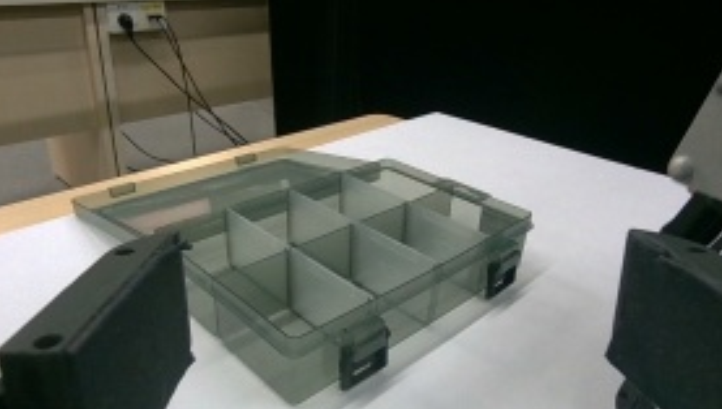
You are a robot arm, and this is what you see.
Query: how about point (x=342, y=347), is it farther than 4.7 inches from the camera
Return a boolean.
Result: true
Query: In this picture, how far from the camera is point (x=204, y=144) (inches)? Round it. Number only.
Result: 62
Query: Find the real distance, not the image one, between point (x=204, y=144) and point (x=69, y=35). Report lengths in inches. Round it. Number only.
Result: 19
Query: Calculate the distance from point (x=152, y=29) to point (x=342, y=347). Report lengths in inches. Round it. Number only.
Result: 46
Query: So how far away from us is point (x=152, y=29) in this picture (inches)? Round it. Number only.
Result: 49
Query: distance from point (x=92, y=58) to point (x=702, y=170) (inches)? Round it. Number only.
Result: 48
